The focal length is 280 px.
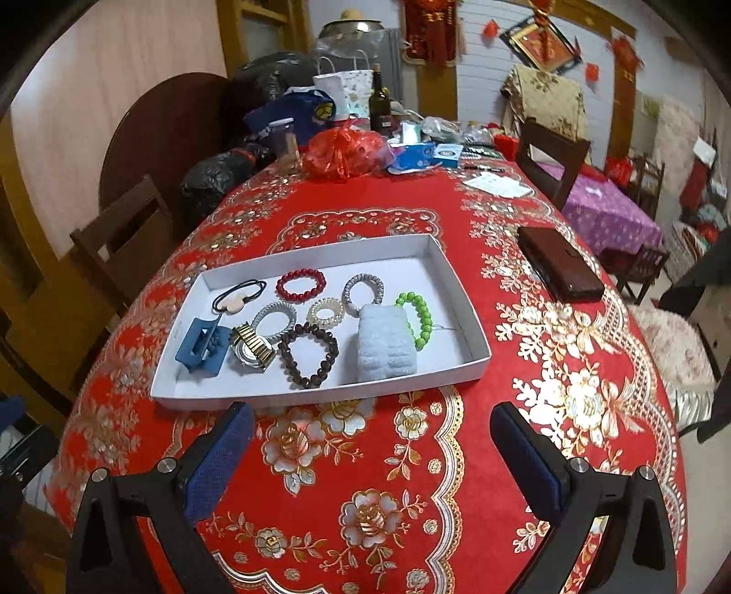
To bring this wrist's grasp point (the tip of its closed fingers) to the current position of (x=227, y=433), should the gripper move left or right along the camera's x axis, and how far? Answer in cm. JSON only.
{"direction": "left", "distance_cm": 5.1}

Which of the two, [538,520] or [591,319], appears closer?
[538,520]

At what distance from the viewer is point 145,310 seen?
14.67 inches

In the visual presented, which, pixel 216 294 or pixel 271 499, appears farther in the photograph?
pixel 216 294

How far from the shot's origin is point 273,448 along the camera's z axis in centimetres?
21.7

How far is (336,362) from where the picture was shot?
272mm

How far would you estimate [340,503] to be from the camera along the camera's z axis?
0.18 m

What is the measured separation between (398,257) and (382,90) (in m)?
0.75

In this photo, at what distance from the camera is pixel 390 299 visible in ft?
1.06

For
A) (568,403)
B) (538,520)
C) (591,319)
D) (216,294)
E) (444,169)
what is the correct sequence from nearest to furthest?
(538,520)
(568,403)
(591,319)
(216,294)
(444,169)

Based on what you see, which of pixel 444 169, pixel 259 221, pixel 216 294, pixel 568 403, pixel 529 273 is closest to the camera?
pixel 568 403

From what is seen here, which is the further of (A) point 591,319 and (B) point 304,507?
(A) point 591,319

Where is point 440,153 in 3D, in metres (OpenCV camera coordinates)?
(0.205, -0.484, 0.674)

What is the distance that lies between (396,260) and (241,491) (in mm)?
327

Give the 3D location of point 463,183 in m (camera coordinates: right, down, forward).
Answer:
(0.224, -0.331, 0.575)

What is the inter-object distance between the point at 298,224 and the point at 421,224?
22.4cm

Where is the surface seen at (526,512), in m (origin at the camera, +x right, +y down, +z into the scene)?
(0.123, 0.146, 0.157)

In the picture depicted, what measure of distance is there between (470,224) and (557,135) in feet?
1.75

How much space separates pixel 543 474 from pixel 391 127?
1.01 meters

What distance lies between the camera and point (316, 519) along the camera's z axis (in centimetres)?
17.5

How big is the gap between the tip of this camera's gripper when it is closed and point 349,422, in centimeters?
11.3

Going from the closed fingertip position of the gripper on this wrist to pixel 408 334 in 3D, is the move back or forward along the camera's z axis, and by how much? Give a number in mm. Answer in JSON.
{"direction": "forward", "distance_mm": 107}

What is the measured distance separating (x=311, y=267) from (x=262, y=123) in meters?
0.69

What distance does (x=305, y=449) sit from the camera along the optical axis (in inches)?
8.52

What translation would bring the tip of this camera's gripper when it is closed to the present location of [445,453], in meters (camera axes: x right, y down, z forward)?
(0.061, 0.067, 0.074)

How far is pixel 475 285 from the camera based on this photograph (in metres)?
0.33

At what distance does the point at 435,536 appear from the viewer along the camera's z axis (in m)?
0.16
